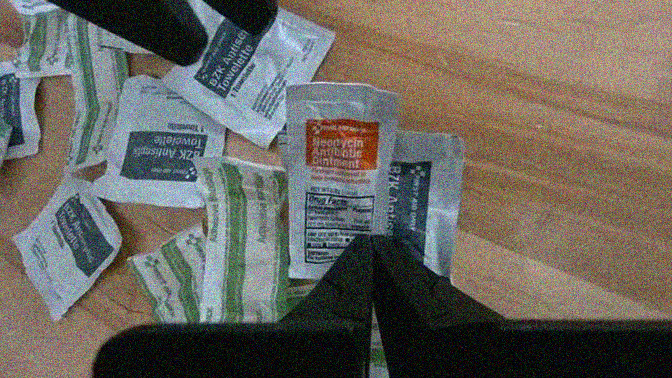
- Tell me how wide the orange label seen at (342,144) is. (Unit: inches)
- about 0.6 inches
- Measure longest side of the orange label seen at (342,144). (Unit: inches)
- about 0.8 inches
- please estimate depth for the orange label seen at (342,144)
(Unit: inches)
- about 4.0 inches
